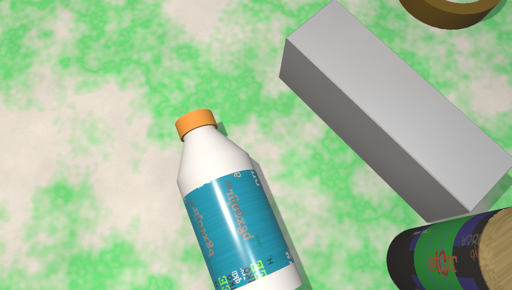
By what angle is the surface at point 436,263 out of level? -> 90°.
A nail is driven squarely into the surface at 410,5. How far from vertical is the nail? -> 90°.
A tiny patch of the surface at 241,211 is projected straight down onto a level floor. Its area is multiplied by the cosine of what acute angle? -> 13°.
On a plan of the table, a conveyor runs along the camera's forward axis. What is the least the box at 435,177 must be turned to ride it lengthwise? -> 48°.
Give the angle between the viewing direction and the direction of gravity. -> 17°.
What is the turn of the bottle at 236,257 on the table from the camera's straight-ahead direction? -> 27°.
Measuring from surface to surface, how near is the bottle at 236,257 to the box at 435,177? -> 7 centimeters.
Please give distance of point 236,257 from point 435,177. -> 14 centimeters.
